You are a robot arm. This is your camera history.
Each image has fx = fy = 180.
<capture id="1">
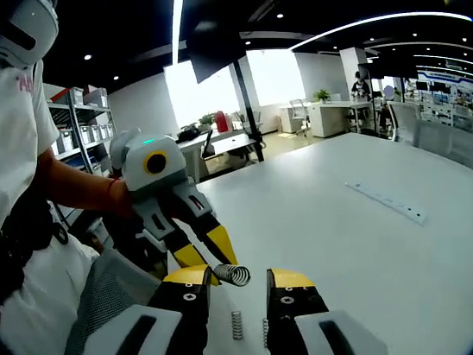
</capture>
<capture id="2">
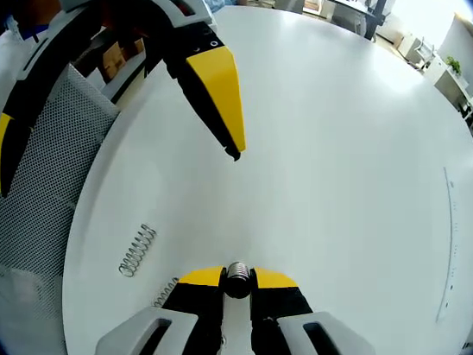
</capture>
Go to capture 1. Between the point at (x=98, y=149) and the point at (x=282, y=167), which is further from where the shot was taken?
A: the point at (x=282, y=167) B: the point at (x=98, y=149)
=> B
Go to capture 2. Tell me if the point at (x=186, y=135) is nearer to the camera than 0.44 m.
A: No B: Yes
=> B
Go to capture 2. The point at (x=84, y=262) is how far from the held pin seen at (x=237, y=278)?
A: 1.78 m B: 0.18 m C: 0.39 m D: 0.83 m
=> B
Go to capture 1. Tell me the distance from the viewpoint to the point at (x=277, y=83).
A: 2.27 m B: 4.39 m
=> B
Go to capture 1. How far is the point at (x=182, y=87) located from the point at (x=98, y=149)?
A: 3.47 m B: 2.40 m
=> B
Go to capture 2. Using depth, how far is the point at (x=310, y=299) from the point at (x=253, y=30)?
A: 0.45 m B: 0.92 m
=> A
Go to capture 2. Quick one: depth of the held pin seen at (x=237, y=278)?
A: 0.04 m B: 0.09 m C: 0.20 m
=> B
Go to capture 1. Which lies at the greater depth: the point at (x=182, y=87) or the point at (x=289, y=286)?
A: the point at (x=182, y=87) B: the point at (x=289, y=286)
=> A
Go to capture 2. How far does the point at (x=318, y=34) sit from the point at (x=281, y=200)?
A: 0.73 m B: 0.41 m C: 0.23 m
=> B
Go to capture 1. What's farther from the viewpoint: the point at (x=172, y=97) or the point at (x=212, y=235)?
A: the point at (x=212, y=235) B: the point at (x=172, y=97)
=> B
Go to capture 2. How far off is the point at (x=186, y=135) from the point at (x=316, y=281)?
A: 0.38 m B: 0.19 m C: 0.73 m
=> B
